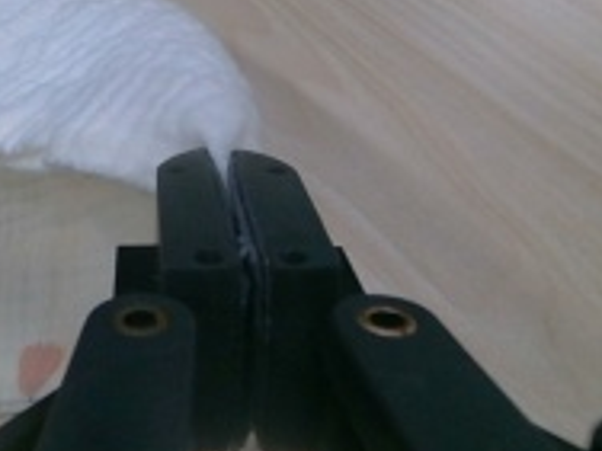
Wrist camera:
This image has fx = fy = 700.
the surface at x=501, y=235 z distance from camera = 8 inches
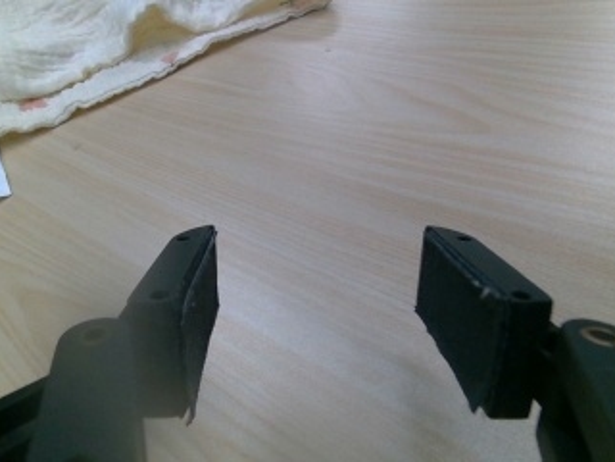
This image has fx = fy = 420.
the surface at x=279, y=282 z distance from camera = 6 inches
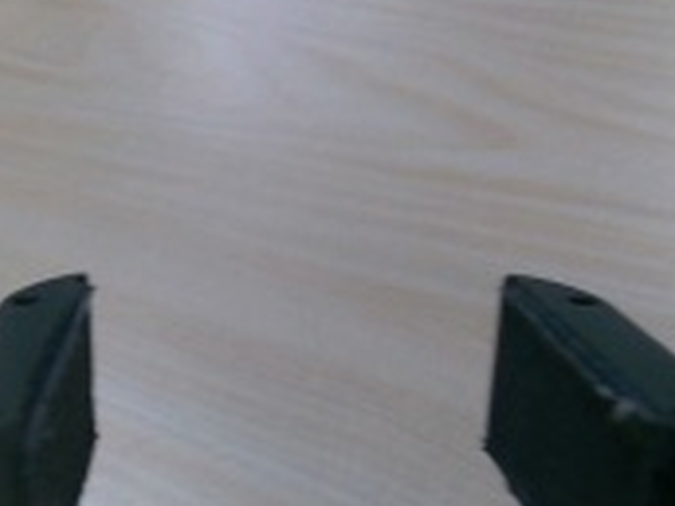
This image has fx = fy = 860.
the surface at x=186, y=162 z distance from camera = 8 inches
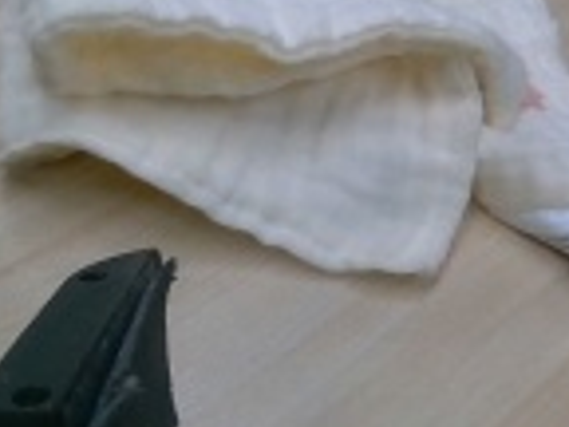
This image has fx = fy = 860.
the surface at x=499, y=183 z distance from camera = 8 inches
